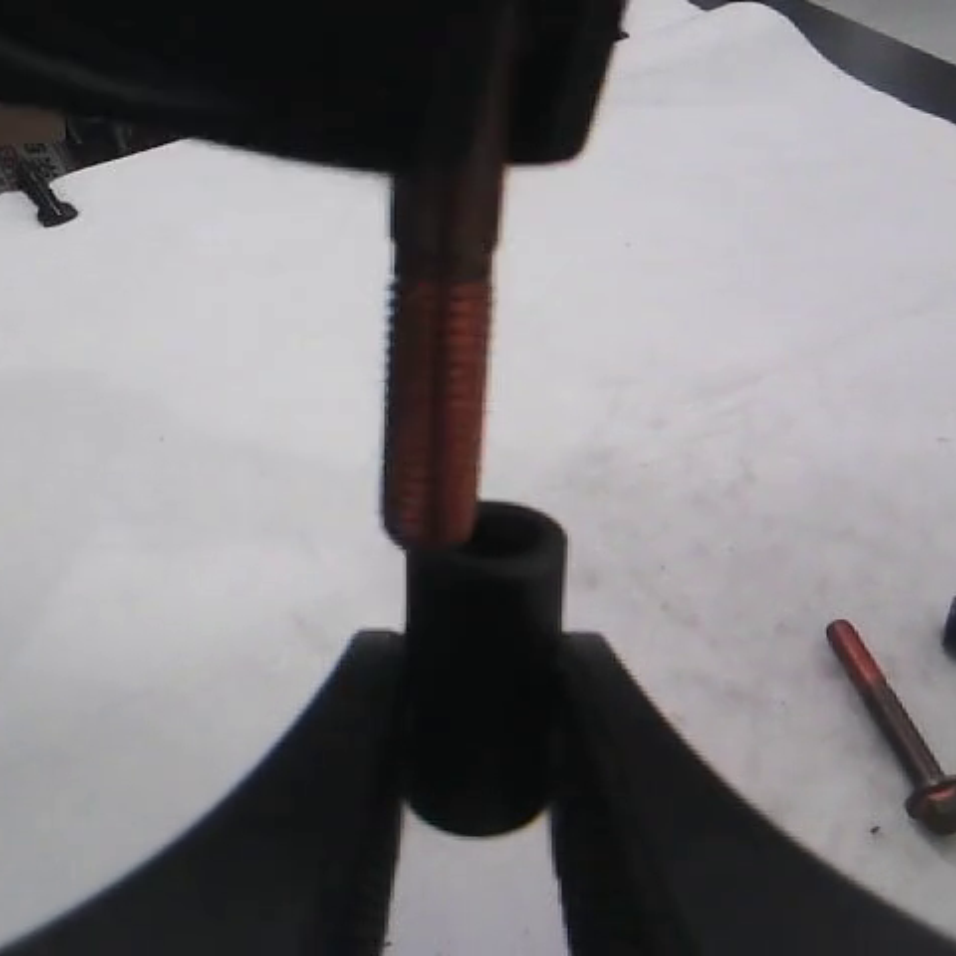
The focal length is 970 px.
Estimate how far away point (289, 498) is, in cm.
41.6
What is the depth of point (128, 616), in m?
0.379
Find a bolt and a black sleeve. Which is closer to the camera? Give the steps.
Bolt: pixel (899, 727), depth ≈ 30.7 cm
Black sleeve: pixel (482, 660), depth ≈ 10.3 cm
Depths: 10.3 < 30.7
Answer: black sleeve
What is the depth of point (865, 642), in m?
0.340
